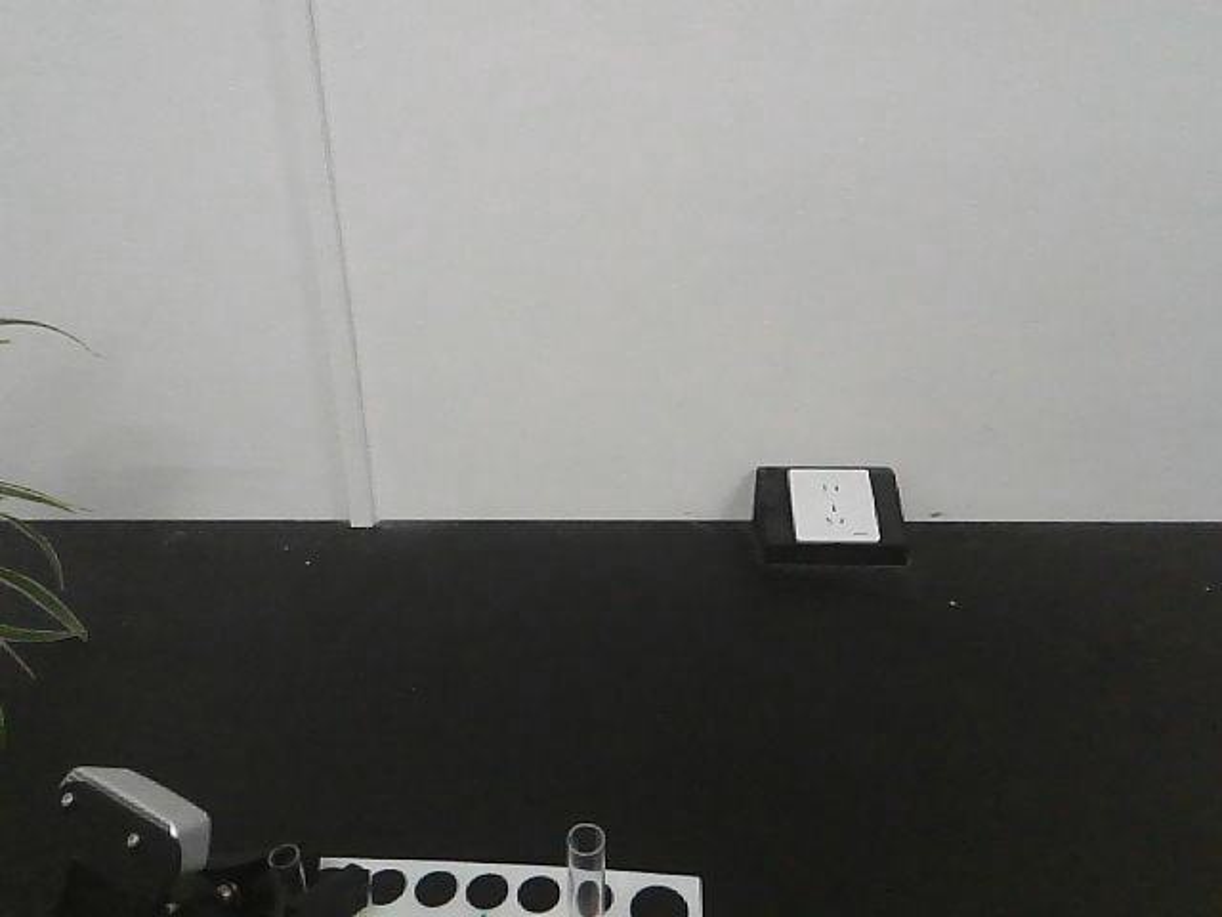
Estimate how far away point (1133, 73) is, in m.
0.852
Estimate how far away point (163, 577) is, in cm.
96.5
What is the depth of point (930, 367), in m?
0.976
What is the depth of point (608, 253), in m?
0.928
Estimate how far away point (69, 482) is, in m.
1.038
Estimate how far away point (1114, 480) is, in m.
1.032
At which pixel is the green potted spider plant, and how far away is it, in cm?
(23, 623), 86.9 cm
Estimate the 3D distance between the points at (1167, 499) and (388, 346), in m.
0.857
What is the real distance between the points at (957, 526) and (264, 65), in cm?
85.0
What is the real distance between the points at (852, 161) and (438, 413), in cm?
48.7
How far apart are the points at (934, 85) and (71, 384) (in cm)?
91.5
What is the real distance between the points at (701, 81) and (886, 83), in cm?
17.0
